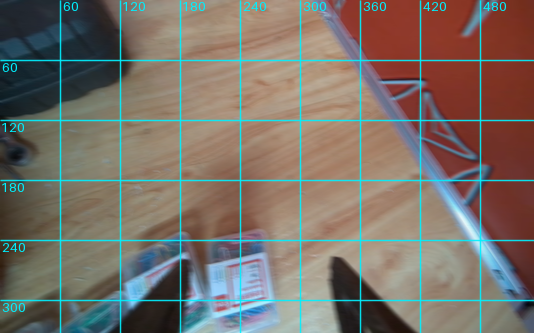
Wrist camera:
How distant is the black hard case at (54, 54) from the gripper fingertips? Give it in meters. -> About 0.233 m.
